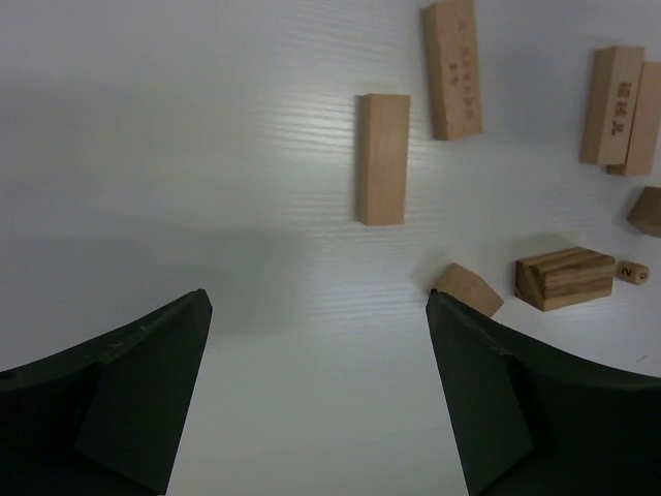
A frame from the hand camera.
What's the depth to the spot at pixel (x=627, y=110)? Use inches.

10.6 in

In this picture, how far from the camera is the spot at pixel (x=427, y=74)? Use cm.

24.1 cm

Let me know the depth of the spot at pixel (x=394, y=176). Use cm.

23.8 cm

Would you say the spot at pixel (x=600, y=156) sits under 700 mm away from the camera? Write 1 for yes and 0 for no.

1

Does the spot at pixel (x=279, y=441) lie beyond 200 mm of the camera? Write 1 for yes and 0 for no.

1

